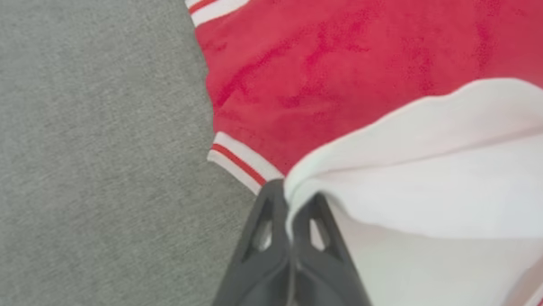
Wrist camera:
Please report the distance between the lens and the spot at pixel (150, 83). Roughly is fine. 240 millimetres
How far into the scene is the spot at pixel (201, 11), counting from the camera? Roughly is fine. 236 millimetres
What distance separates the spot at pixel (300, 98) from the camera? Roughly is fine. 213 millimetres
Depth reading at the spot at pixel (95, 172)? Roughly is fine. 236 millimetres
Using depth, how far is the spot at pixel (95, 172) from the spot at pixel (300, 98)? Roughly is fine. 113 millimetres
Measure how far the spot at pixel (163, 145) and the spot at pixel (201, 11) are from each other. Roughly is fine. 75 millimetres
